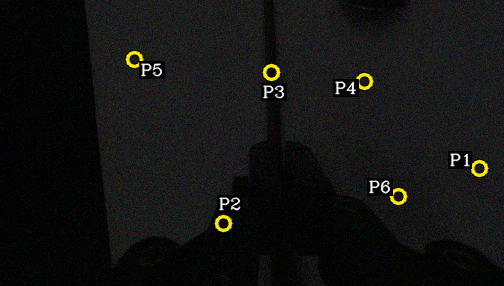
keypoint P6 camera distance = 10.4cm.
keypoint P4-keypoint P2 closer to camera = Keypoint P2.
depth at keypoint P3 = 12.9cm.
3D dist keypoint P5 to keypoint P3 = 7.6cm.
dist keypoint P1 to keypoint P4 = 5.9cm.
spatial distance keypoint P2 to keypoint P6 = 8.0cm.
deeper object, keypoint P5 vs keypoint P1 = Keypoint P5.
